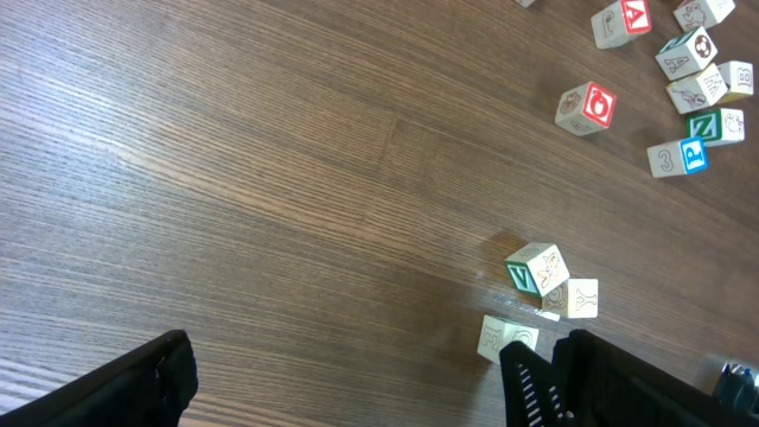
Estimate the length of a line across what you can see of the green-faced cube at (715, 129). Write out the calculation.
Physical size: about 3.2 cm
Endpoints: (713, 110), (718, 144)
Apparent size = sqrt((718 - 713)^2 + (144 - 110)^2) = 34 px
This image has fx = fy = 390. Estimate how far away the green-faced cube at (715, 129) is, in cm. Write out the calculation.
Distance = focal length * physical size / apparent size = 390 * 3.2 / 34 = 36.7 cm
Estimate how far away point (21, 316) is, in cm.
21.3
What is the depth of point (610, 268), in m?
0.344
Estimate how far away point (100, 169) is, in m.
0.227
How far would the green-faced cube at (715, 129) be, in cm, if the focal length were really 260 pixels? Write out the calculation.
Distance = focal length * physical size / apparent size = 260 * 3.2 / 34 = 24.5 cm
